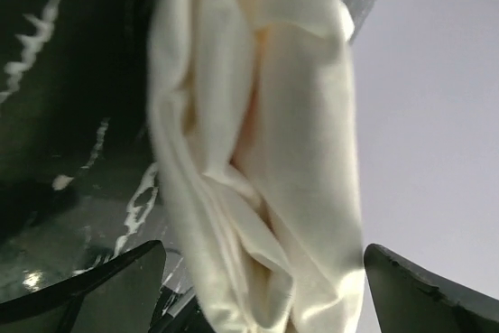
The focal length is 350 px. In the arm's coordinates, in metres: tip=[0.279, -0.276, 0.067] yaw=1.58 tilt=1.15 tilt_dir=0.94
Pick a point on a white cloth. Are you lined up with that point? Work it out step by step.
White cloth: pixel (252, 108)
Where the gripper would land, going straight down: (263, 252)
Gap right in the image ≈ 0.037 m (as if seen from straight overhead; perspective puts the point's pixel left of the landing spot)
Gap up in the image ≈ 0.045 m
Image right, in the arm's axes = (cos(yaw), sin(yaw)) = (cos(1.58), sin(1.58)) = (-0.009, 1.000)
Image up, in the arm's axes = (-sin(yaw), cos(yaw)) = (-1.000, -0.009)
Move = gap right × image right + gap up × image up = 0.037 × (-0.009, 1.000) + 0.045 × (-1.000, -0.009) = (-0.045, 0.037) m
New position = tip + move = (0.279, -0.276) + (-0.045, 0.037) = (0.234, -0.239) m
Length of the move = √((-0.045)² + 0.037²) = 0.058 m
Lined up (within 0.02 m)? 0.058 ≥ 0.02, so no
